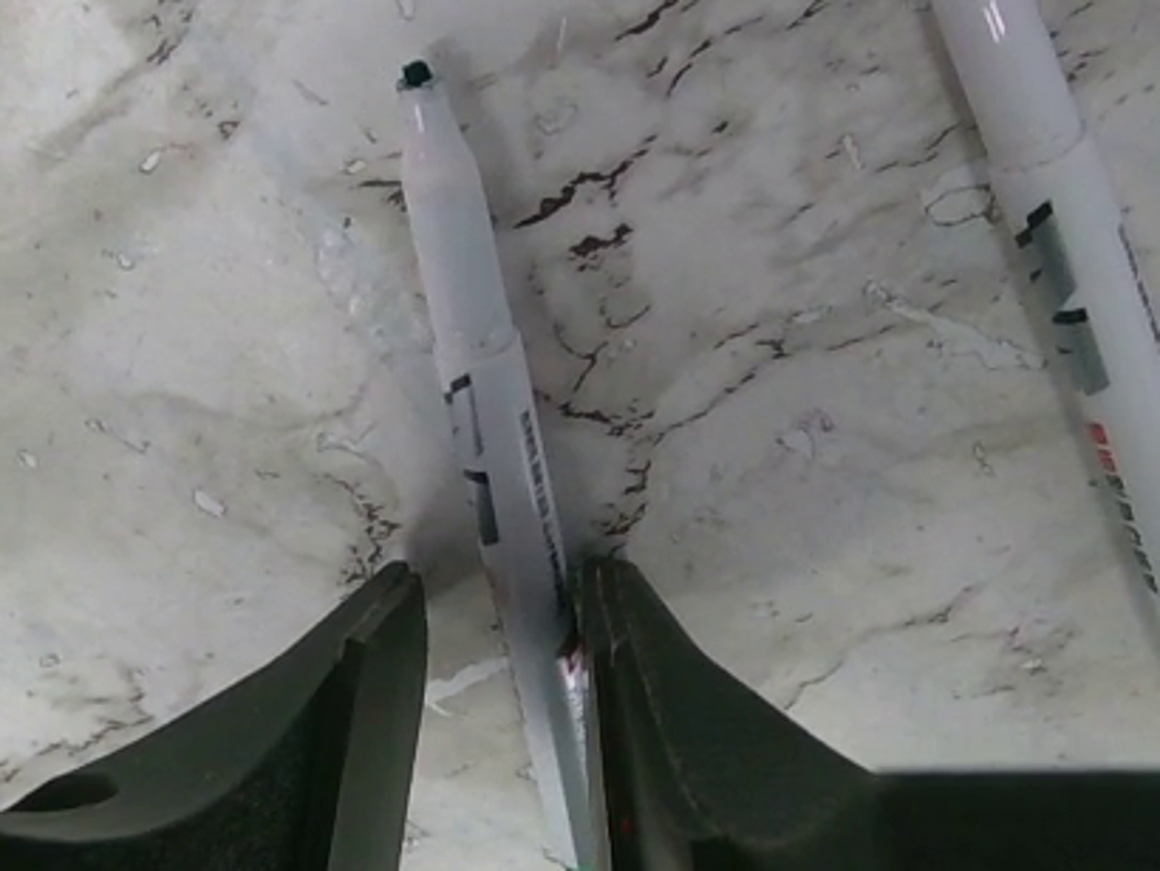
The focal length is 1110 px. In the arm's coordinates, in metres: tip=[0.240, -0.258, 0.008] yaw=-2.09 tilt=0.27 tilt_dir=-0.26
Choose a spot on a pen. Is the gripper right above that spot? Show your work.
Pen: pixel (1048, 176)
Where the gripper would land: (500, 582)
Offset right in the image ≈ 0.057 m
Offset up in the image ≈ 0.060 m
Image right, in the arm's axes = (cos(yaw), sin(yaw)) = (cos(-2.09), sin(-2.09)) = (-0.496, -0.868)
Image up, in the arm's axes = (-sin(yaw), cos(yaw)) = (0.868, -0.496)
Move = offset right × image right + offset up × image up = 0.057 × (-0.496, -0.868) + 0.060 × (0.868, -0.496) = (0.024, -0.079) m
Goal = tip + move = (0.240, -0.258) + (0.024, -0.079) = (0.264, -0.337) m
Distance to move = √(0.024² + (-0.079)²) = 0.083 m
Lined up (within 0.02 m)? 0.083 ≥ 0.02, so no
